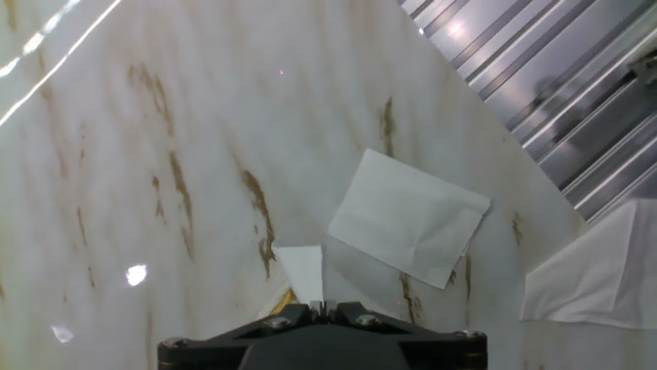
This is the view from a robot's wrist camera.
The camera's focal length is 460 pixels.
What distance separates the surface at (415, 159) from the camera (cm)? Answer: 45.2 cm
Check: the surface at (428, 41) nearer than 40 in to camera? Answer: Yes
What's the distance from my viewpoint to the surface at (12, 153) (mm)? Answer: 459 mm
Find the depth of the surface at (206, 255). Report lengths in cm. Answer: 46.7 cm
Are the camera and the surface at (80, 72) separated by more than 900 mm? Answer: No
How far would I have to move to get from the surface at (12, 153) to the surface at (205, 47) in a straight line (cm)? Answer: 21.9 cm
